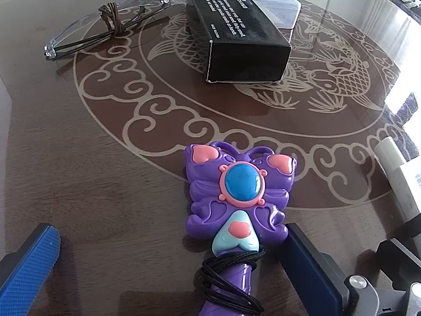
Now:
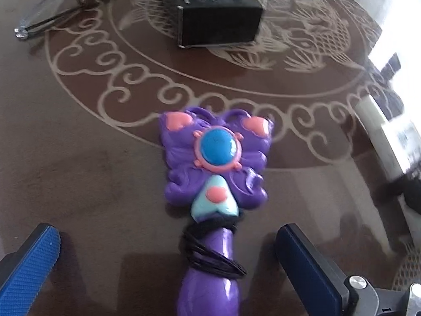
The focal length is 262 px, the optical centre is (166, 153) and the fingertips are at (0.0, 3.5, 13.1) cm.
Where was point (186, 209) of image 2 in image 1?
[207, 243]
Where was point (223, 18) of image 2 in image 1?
[251, 56]
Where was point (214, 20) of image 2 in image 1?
[243, 56]
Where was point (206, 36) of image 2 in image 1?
[233, 73]
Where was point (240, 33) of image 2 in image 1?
[267, 72]
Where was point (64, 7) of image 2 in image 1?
[94, 32]
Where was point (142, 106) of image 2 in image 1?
[167, 137]
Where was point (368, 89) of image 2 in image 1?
[387, 131]
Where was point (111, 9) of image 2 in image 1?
[140, 38]
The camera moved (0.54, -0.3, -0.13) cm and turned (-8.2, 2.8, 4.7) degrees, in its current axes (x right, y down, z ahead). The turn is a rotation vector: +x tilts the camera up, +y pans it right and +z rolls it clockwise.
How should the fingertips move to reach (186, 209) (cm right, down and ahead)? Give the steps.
Match in image 1: (207, 243)
Lens distortion: too large to triangulate
Depth by eye ≈ 11.8 cm
Right of the camera = (x - centre x) * depth / focal length = (186 - 166) * 11.8 / 262 = 0.9 cm
Down from the camera = (y - centre y) * depth / focal length = (209 - 153) * 11.8 / 262 = 2.5 cm
From the fingertips = (right, down, depth) - fingertips = (0.9, 2.5, 11.8) - (0.0, 3.5, 13.1) = (0.9, -1.0, -1.3) cm
Is that point where the fingertips would close? maybe
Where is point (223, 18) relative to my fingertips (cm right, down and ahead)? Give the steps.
Match in image 1: (251, 56)
Lens distortion: too large to triangulate
Depth by eye ≈ 14.4 cm
Right of the camera ≈ 3.6 cm
Down from the camera ≈ -8.3 cm
From the fingertips = (right, down, depth) - fingertips = (3.6, -8.3, 14.4) - (0.0, 3.5, 13.1) = (3.6, -11.8, 1.3) cm
Is that point where the fingertips would close? no
